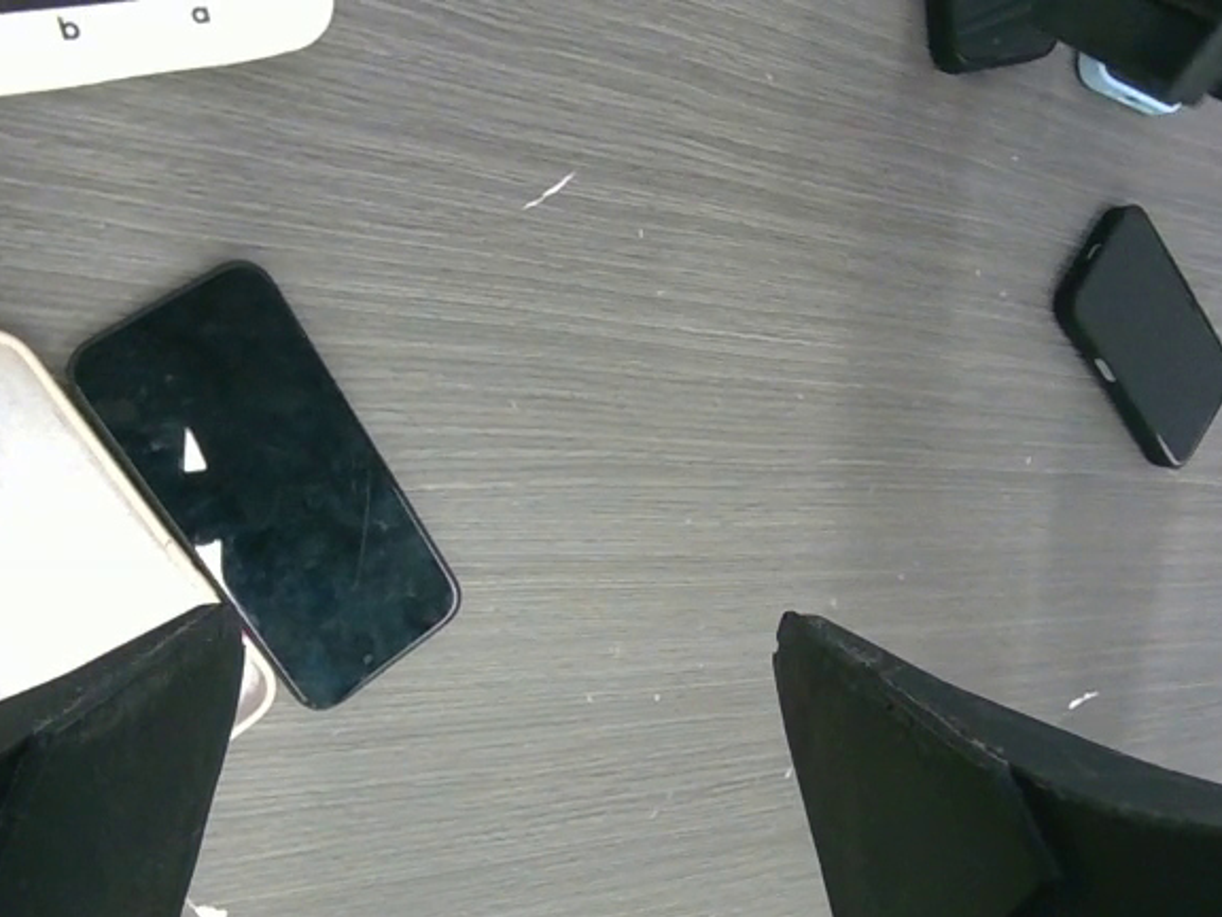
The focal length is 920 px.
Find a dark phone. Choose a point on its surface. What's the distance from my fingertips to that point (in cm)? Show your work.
Where the fingertips would meet: at (502, 625), depth ≈ 14.9 cm
Dark phone: at (206, 387), depth ≈ 29.5 cm
Forward = object depth - fingertip depth = 29.5 - 14.9 = 14.6 cm
Right of the fingertips ≈ -9.8 cm
Down from the fingertips ≈ -5.8 cm
Straight-line distance = sqrt(forward^2 + right^2 + down^2) = sqrt(14.6^2 + (-9.8)^2 + (-5.8)^2) = 18.5 cm
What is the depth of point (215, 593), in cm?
30.8
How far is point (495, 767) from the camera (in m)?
0.374
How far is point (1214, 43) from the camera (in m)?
0.293
